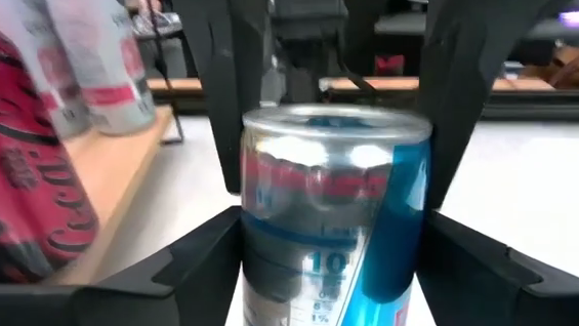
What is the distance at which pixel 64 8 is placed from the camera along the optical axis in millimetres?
255

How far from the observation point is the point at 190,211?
0.278 meters

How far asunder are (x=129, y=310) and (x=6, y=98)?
13.6cm

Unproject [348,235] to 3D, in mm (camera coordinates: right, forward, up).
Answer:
(14, 78, -17)

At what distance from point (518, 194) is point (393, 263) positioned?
243mm

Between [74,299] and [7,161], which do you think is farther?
[7,161]

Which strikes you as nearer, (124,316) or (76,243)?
(124,316)

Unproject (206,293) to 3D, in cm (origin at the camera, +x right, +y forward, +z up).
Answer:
(-1.8, 7.1, -2.8)

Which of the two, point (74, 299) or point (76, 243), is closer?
point (74, 299)

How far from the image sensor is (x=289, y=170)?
3.03 inches

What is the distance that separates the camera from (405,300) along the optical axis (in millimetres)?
90

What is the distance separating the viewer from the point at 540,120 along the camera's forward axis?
0.371 meters

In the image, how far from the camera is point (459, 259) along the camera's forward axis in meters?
0.074

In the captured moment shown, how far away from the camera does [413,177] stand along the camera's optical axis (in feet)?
0.254

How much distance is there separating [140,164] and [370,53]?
0.547 metres

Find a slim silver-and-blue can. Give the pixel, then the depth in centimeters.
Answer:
(334, 219), 7.7 centimeters

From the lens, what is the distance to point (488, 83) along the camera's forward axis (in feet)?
0.271
